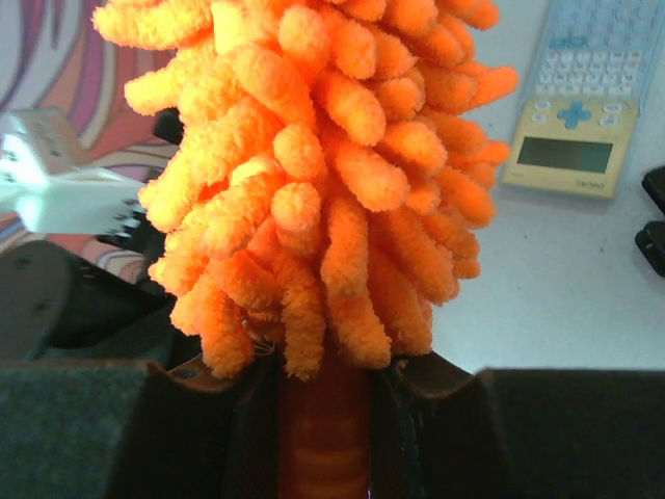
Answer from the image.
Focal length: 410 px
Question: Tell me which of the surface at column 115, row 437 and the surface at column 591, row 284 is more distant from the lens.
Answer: The surface at column 591, row 284.

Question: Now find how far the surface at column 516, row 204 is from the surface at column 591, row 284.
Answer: 81 millimeters.

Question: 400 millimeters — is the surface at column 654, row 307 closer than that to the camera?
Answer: Yes.

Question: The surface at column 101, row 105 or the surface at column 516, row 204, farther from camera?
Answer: The surface at column 101, row 105.

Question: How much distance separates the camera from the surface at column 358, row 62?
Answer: 77 millimeters.

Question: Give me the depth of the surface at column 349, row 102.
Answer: 77 millimeters.

